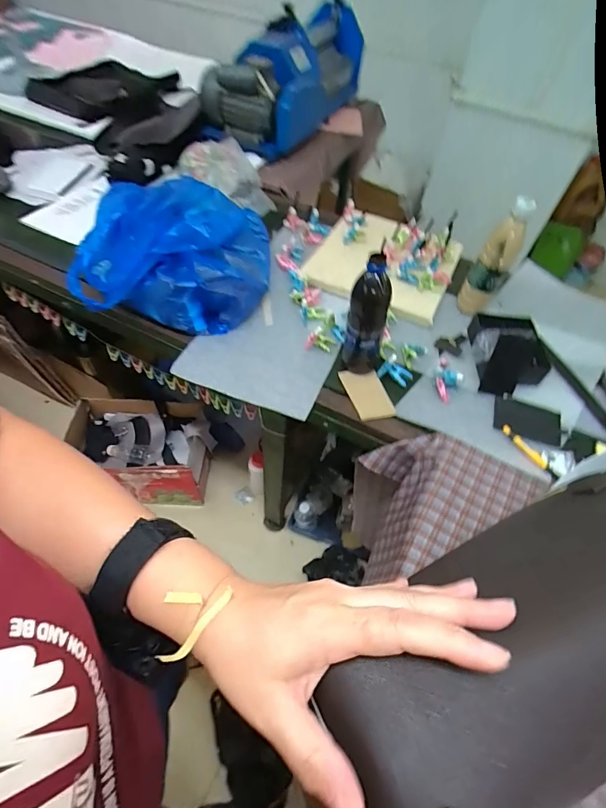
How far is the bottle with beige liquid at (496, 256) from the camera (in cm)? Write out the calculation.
Opposite edges: (533, 200), (464, 314)
True span ≈ 26.0 cm
Span in the image = sqrt((533 - 464)^2 + (314 - 200)^2) = 133 px
Focal length ≈ 400 px
Depth = focal length * true span / span in the image = 400 * 26.0 / 133 = 78.2 cm
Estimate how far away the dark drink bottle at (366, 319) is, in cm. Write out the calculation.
Opposite edges: (380, 252), (356, 373)
True span ≈ 20.3 cm
Span in the image = sqrt((380 - 356)^2 + (373 - 252)^2) = 123 px
Depth = focal length * true span / span in the image = 400 * 20.3 / 123 = 66.0 cm
